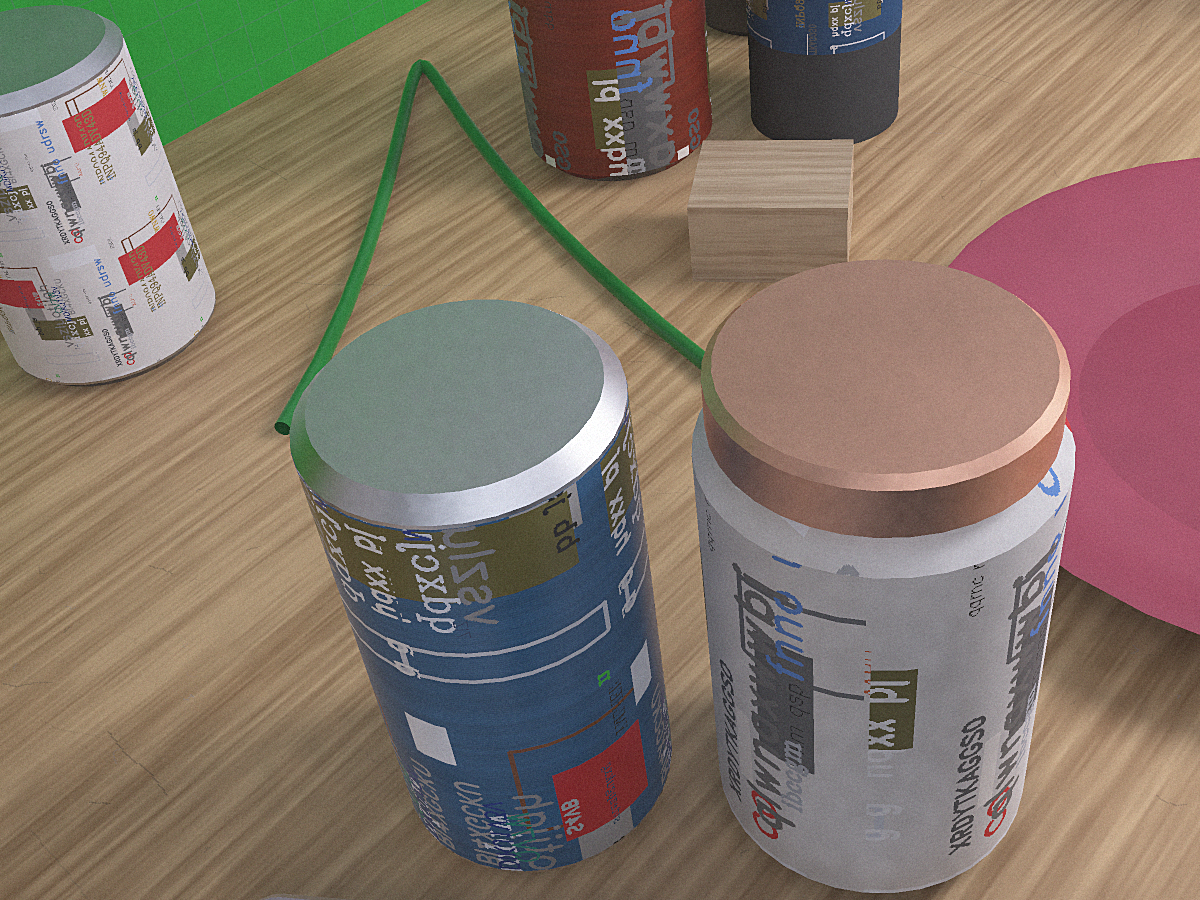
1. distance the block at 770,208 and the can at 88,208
Looks like 222 mm.
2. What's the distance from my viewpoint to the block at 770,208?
Somewhere near 468 mm.
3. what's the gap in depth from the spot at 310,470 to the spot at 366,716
Roughly 108 mm.
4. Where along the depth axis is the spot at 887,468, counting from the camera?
It's about 229 mm away.
